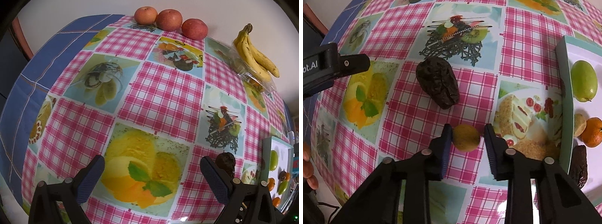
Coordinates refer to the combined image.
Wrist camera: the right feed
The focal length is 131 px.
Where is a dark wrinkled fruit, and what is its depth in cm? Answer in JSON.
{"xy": [437, 85], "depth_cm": 11.9}
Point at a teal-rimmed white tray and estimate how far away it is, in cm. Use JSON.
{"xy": [563, 76], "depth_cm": 12.0}
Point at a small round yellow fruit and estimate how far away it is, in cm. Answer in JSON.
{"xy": [466, 138], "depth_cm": 10.8}
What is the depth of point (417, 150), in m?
0.125
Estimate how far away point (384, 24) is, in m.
0.190
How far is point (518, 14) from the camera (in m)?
0.163
